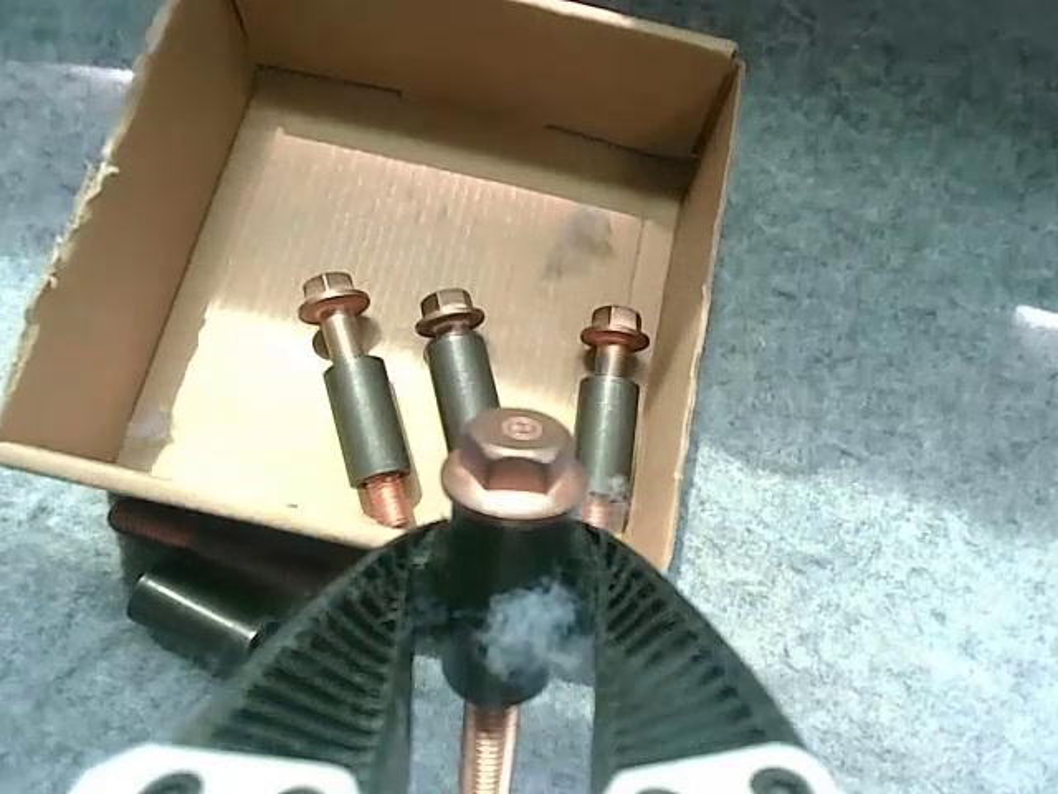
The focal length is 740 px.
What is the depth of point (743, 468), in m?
0.228
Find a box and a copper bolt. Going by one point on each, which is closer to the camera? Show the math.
Box: at (526, 153), depth ≈ 24.9 cm
Copper bolt: at (615, 334), depth ≈ 21.6 cm
Compare the depths: 21.6 < 24.9
Answer: copper bolt
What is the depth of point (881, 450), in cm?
23.3
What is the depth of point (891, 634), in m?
0.218
